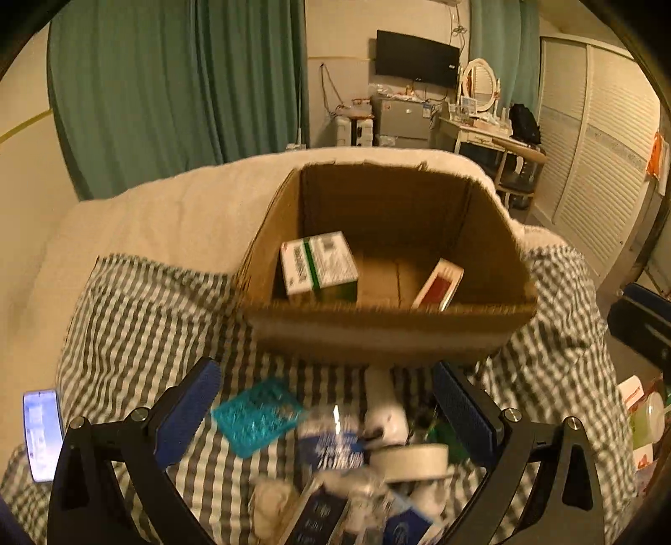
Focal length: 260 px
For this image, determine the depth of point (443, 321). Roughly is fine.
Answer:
Around 0.19 meters.
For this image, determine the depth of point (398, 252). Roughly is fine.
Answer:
Around 0.40 meters.
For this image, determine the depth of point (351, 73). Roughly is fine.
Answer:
Around 1.59 meters.
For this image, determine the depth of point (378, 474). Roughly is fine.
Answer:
Around 0.17 meters.
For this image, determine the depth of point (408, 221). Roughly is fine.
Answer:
Around 0.38 meters.
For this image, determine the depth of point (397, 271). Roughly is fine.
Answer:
Around 0.37 meters.
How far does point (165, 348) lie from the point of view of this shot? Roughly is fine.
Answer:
Around 0.27 meters.
